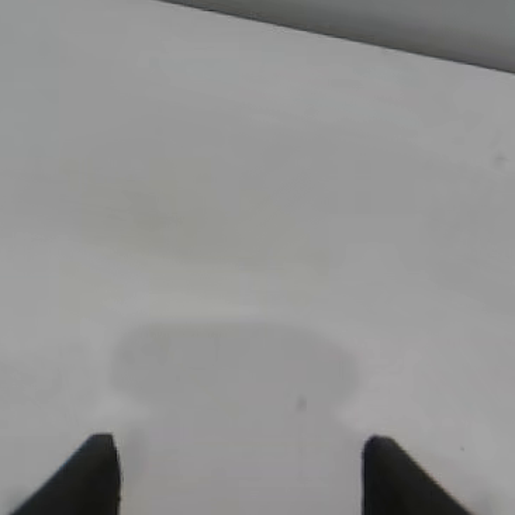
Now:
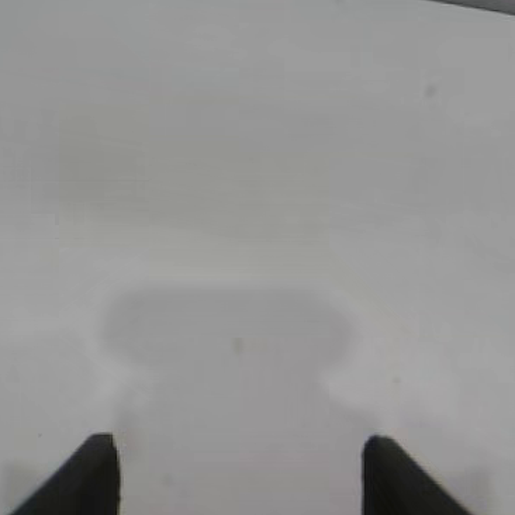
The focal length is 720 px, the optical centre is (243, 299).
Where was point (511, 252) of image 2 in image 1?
out of view
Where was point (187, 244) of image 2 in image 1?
[253, 297]
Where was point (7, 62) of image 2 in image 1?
[84, 114]
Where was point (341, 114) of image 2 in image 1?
[408, 175]
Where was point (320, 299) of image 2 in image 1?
[384, 357]
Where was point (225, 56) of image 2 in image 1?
[296, 115]
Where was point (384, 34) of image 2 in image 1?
[453, 98]
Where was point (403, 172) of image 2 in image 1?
[469, 234]
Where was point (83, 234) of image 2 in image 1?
[151, 283]
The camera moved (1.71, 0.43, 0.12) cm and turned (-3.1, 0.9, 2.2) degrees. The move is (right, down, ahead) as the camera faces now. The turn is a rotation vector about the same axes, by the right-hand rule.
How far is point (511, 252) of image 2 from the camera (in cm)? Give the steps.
In image 1: out of view, so can't triangulate
Estimated depth ≈ 23.2 cm
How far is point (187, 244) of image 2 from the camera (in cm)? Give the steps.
In image 1: (253, 297)
Lens distortion: small
Without the rotation = (253, 297) rotated by (3.1, -0.9, -2.2) degrees = (241, 258)
Disparity in x = 241 − 187 = 54 px
Pixels from centre = 241 − 243 = -2 px
Depth = (focal length × move right − pixels from centre × move ahead) ÷ disparity = (720 × 1.71 − (-2) × 0.12) ÷ 54 = (1231.2 − (-0.24)) ÷ 54 = 1231.44 ÷ 54 = 22.8 cm
